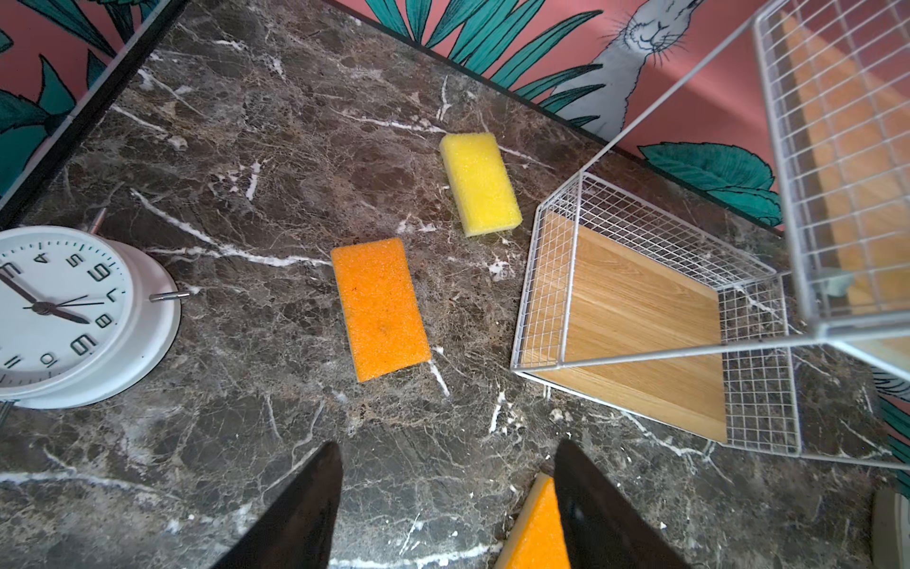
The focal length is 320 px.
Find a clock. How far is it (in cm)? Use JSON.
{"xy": [86, 334], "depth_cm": 20.7}
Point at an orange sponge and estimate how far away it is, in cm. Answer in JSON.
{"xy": [386, 334], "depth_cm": 29.0}
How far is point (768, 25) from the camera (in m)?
0.190
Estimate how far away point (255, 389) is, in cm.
26.5
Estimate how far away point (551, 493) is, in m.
0.297
